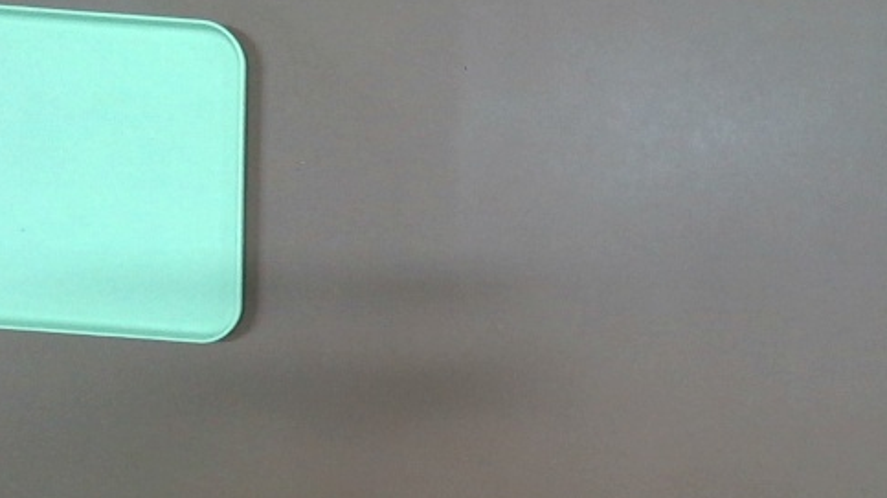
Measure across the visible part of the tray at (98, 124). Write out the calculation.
True size ~ 26.7 cm
Opposite edges: (96, 334), (100, 14)
Size in the image = sqrt((100 - 96)**2 + (334 - 14)**2) = 320 px
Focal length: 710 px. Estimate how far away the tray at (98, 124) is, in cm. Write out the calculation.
Depth = focal length * true size / size in the image = 710 * 26.7 / 320 = 59.2 cm
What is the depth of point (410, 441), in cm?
62.6
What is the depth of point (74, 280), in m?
0.604
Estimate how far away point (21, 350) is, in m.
0.617
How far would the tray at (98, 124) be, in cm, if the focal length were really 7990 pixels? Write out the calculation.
Depth = focal length * true size / size in the image = 7990 * 26.7 / 320 = 666.7 cm
